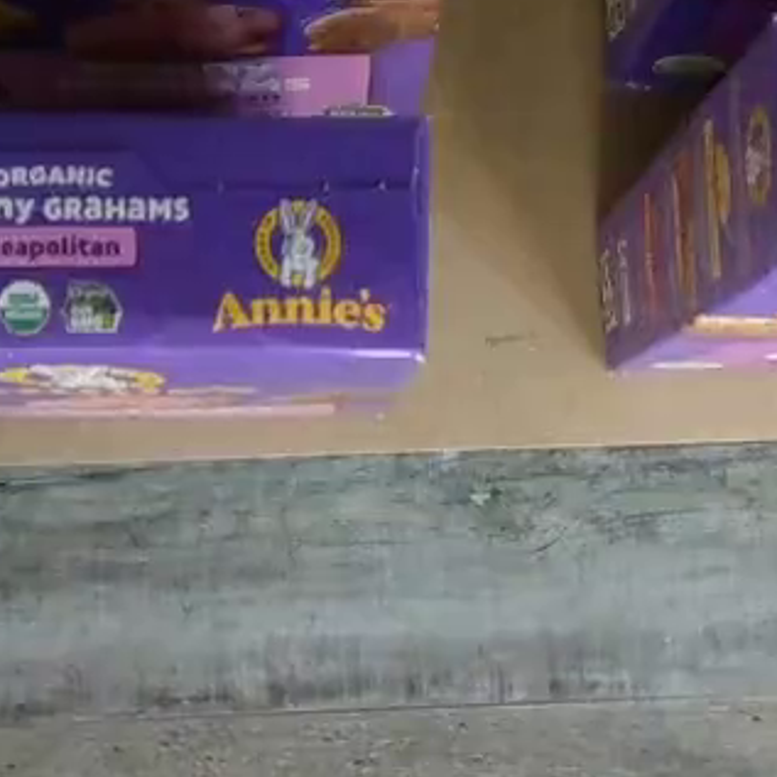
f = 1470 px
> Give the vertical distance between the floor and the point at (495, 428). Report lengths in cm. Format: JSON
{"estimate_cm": 6.7}
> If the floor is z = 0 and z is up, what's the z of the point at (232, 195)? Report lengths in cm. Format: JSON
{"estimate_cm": 27.5}
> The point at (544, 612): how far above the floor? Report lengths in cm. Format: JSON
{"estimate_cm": 0.0}
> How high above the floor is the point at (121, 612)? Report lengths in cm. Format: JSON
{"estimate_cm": 0.0}
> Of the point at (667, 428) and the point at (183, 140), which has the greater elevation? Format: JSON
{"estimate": "point at (183, 140)"}
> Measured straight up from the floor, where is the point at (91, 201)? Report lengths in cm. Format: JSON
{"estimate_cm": 27.5}
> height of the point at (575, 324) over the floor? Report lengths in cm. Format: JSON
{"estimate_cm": 7.0}
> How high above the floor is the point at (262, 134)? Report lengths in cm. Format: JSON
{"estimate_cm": 27.5}
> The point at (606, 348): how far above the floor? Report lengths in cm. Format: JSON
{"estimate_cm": 7.0}
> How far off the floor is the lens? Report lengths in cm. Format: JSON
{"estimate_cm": 53.6}
